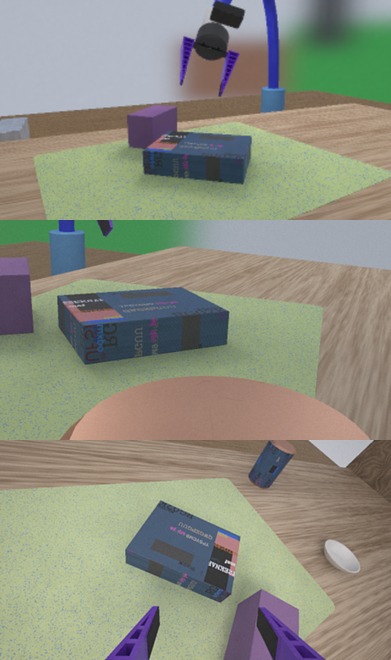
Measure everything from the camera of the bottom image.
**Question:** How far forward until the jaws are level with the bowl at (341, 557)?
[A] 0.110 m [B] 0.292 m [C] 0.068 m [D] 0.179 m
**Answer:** B

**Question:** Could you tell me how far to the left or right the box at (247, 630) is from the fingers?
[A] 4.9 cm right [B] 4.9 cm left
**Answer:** A

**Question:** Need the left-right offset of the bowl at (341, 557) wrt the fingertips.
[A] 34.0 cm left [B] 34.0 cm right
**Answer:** B

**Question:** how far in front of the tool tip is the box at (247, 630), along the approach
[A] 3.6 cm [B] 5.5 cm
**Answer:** B

